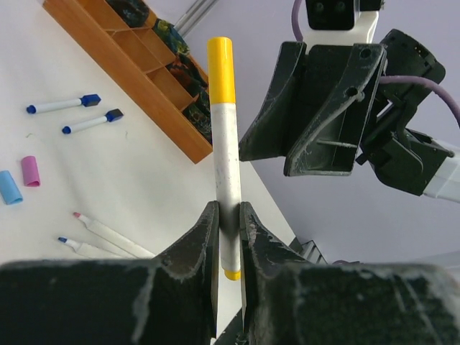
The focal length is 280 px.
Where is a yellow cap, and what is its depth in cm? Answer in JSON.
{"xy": [221, 75], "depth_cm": 13.1}
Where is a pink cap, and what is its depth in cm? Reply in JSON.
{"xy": [31, 175], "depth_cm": 26.9}
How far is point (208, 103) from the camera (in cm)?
52.5
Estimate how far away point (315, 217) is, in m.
0.76
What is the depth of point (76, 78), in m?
0.40
